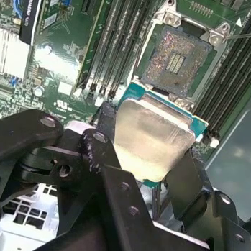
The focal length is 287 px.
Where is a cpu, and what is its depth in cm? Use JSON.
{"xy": [152, 140], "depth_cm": 14.6}
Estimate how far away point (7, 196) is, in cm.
9.4
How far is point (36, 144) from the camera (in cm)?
9.4
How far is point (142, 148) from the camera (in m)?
0.150
